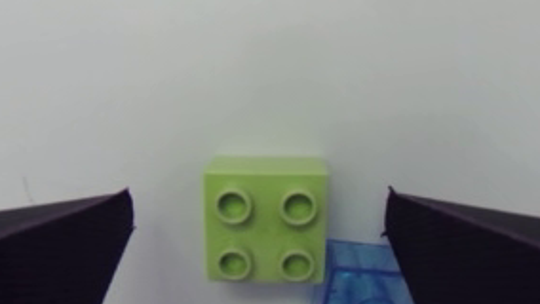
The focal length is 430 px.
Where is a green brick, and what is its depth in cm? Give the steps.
Pixel: (265, 190)
Opposite edges: (207, 218), (326, 221)
Size in the image = sqrt((326 - 207)^2 + (221 - 218)^2) = 119 px
True size ≈ 3.0 cm
Distance from the camera = focal length * true size / size in the image = 430 * 3.0 / 119 = 10.8 cm
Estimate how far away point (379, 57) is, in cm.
12.0
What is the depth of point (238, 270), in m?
0.107
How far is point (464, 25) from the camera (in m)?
0.118
